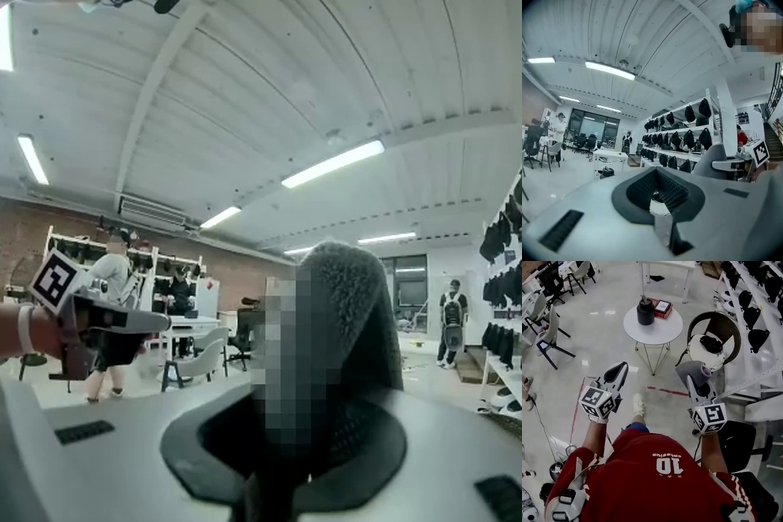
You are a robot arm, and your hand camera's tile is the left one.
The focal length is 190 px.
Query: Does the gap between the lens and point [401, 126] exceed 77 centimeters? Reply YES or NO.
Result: YES
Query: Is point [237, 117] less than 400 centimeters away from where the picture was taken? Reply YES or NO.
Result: YES
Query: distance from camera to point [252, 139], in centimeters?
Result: The camera is 204.7 centimeters from point [252, 139].
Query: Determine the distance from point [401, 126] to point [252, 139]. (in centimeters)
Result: Roughly 160.8 centimeters in a straight line.
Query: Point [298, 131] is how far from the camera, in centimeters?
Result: 182.9 centimeters.
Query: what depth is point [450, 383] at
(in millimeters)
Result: I'd estimate 1538 millimeters.
